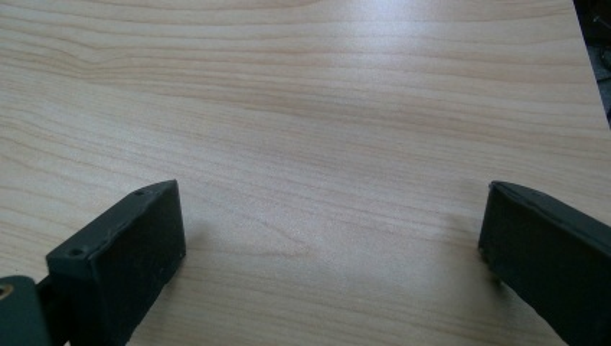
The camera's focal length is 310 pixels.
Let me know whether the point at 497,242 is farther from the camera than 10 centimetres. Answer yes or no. No.
